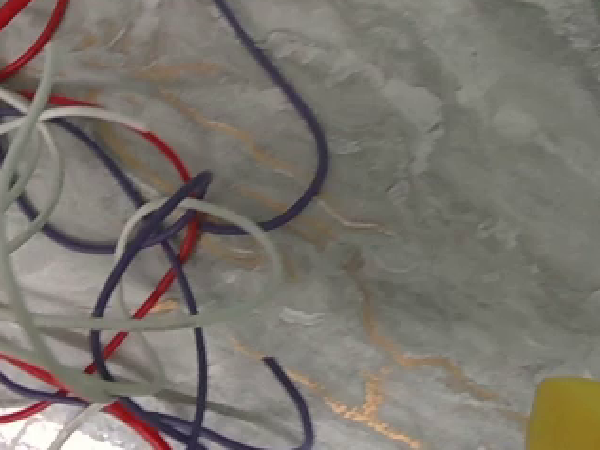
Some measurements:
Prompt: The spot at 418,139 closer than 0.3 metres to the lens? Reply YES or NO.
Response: YES.

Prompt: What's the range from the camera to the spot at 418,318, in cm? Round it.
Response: About 15 centimetres.

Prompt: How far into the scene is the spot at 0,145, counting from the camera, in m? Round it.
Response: About 0.16 metres.

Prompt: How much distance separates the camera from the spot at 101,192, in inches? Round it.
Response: About 6 inches.

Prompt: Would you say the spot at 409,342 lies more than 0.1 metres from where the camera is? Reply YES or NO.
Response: YES.

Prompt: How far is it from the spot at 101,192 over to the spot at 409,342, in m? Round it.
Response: About 0.07 metres.

